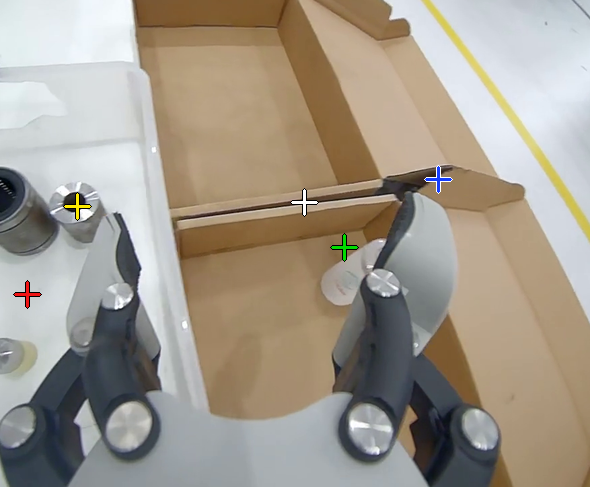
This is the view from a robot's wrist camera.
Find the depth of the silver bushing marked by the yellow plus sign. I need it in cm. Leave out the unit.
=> 26
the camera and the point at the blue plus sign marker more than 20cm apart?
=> Yes
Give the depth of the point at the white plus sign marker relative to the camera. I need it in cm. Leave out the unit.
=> 30
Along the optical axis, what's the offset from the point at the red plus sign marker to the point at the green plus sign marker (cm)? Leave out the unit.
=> 10
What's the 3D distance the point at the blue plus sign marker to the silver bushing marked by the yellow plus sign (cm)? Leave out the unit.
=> 33
